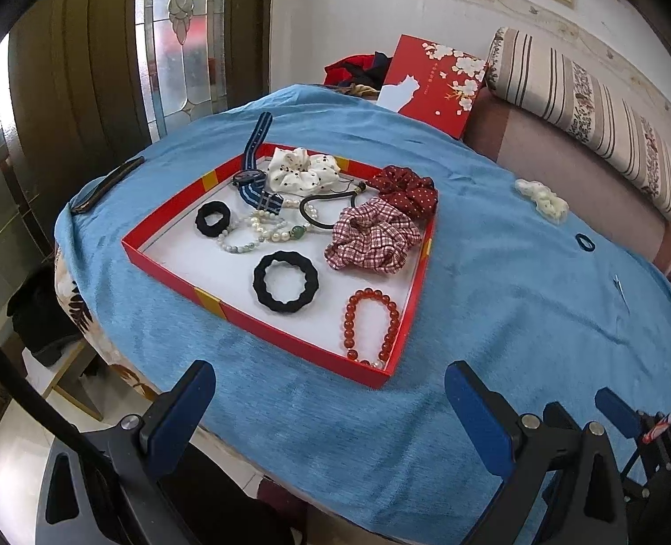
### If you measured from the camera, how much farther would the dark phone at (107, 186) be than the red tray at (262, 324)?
~13.8 cm

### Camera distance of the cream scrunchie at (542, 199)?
~38.4 cm

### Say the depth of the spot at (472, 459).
~14.0 cm

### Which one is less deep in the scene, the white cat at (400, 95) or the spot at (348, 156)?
the spot at (348, 156)

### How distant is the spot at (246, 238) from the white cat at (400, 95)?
~56.5 cm

